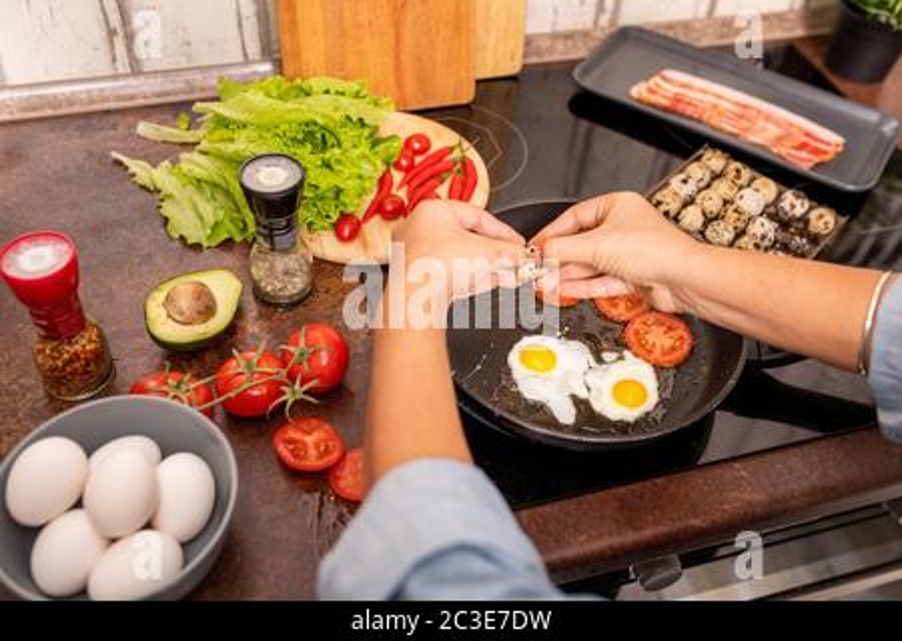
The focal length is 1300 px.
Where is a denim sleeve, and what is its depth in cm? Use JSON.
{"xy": [433, 541], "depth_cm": 79.1}
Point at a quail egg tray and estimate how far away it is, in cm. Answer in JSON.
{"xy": [742, 207], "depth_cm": 121.1}
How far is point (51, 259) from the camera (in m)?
0.96
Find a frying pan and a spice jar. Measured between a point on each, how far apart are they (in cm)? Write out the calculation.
Frying pan: at (600, 335), depth ~ 111.8 cm
Spice jar: at (277, 229), depth ~ 106.5 cm
Difference across the image ~ 28.4 cm
Depth difference = 111.8 - 106.5 = 5.3 cm
Straight-line distance = sqrt(difference across the image**2 + depth difference**2) = sqrt(28.4**2 + 5.3**2) = 28.9 cm
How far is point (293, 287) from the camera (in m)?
1.12
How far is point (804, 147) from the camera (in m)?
1.29
